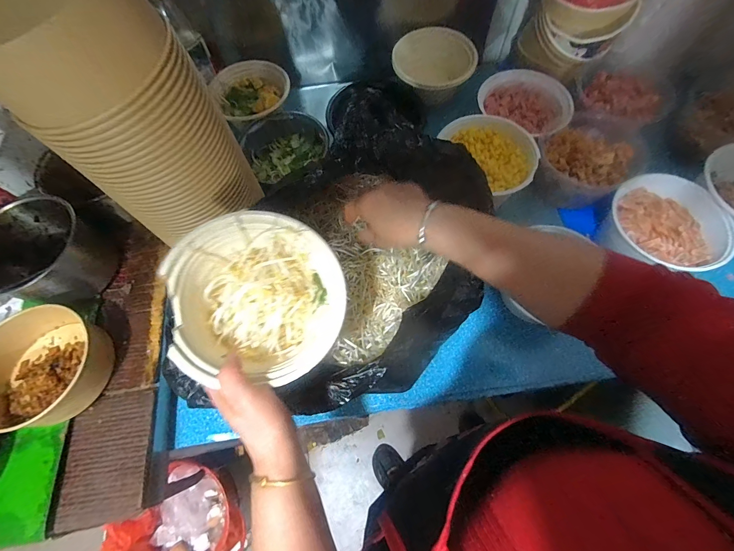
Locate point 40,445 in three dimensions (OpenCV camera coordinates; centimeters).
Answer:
(-44.2, 23.0, 44.7)

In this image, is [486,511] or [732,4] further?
[732,4]

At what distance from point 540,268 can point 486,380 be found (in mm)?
286

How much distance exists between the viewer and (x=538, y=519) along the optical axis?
0.186 metres

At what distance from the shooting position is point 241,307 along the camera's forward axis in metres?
0.339

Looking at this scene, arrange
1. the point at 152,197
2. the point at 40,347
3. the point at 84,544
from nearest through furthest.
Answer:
the point at 152,197 < the point at 40,347 < the point at 84,544

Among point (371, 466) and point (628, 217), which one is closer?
point (628, 217)

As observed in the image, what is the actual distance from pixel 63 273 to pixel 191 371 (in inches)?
13.90

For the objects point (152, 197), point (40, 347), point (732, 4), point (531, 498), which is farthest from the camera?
point (732, 4)

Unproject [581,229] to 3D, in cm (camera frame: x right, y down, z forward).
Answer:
(38.5, -8.3, 59.1)

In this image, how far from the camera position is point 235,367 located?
283mm

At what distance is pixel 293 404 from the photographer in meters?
0.380

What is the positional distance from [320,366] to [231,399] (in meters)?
0.159

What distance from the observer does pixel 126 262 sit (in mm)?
559

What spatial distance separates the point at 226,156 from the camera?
15.69 inches

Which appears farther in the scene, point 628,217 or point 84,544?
point 84,544

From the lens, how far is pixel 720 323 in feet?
0.755

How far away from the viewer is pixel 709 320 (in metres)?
0.235

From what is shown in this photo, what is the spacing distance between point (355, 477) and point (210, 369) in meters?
1.040

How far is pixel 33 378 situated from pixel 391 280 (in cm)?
50.8

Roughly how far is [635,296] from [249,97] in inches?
28.71

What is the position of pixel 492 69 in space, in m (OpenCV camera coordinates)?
(0.299, -0.490, 0.784)

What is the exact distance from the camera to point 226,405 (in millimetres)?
273
